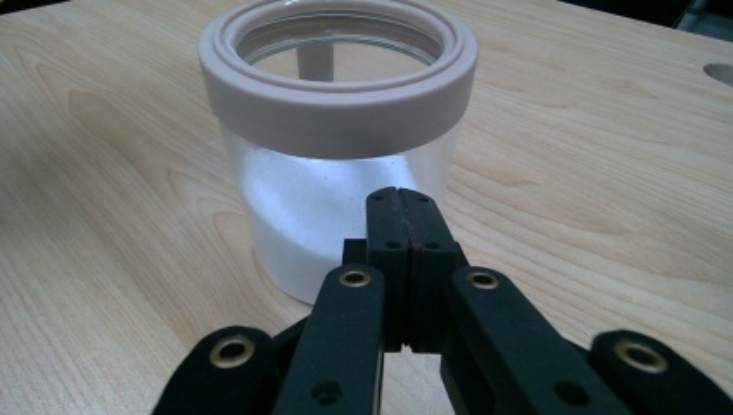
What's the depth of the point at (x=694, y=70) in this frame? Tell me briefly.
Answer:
Close to 313 mm.
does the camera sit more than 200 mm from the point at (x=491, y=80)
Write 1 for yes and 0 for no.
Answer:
1
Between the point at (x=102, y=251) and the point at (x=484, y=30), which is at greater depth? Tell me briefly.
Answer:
That's the point at (x=484, y=30).
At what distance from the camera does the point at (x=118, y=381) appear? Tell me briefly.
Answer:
The depth is 126 mm.
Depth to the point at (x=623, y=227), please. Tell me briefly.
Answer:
That's 184 mm.
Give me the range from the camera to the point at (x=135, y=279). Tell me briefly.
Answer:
The depth is 155 mm.
